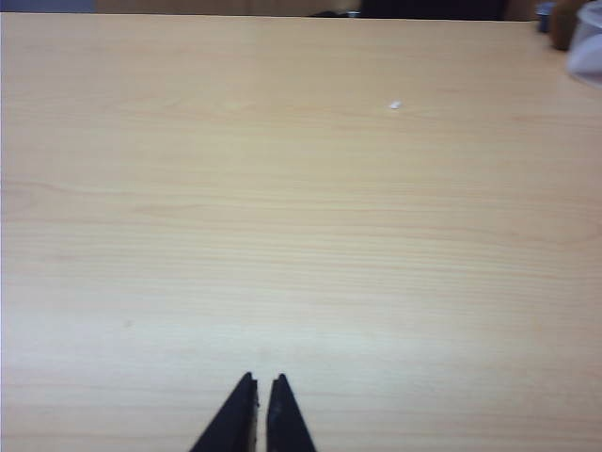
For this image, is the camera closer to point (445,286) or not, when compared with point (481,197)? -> yes
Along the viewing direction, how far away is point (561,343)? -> The distance from the camera to point (561,343) is 0.243m.
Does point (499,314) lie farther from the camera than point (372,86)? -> no
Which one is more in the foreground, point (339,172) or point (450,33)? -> Of point (339,172) and point (450,33), nearest the camera position is point (339,172).
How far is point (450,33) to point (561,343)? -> The real-world distance between point (450,33) and point (561,343) is approximately 0.638m.
